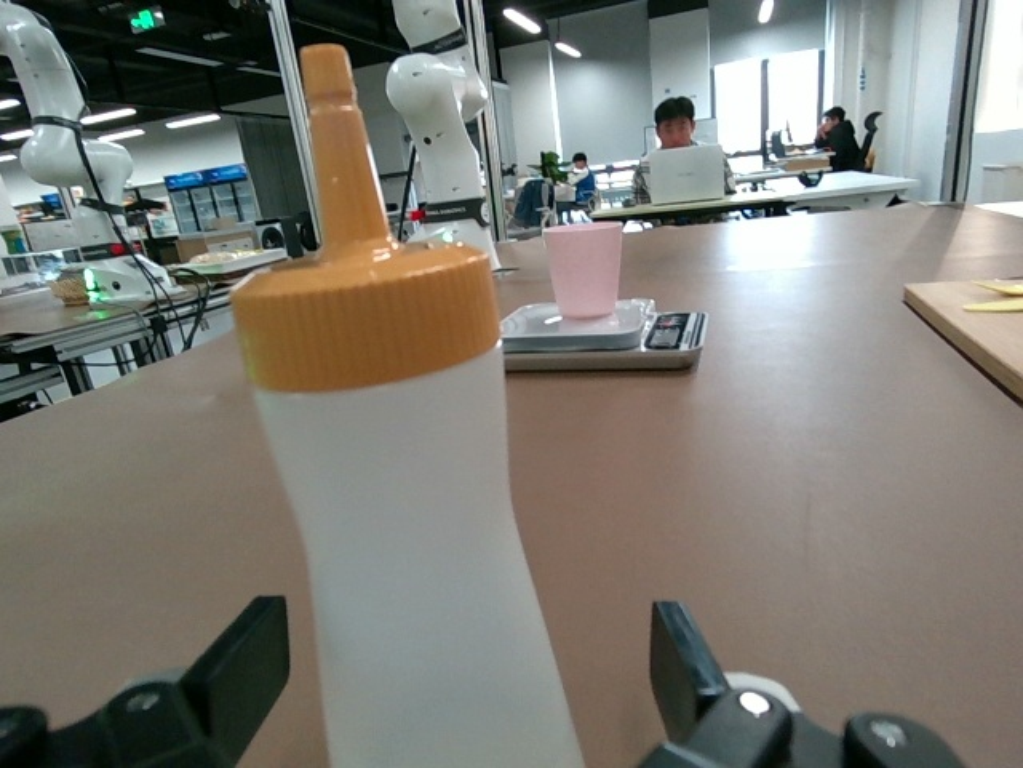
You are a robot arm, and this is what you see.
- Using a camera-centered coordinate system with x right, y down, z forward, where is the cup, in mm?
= (62, -122, 560)
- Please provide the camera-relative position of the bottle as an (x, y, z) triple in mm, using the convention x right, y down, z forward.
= (-25, -6, 108)
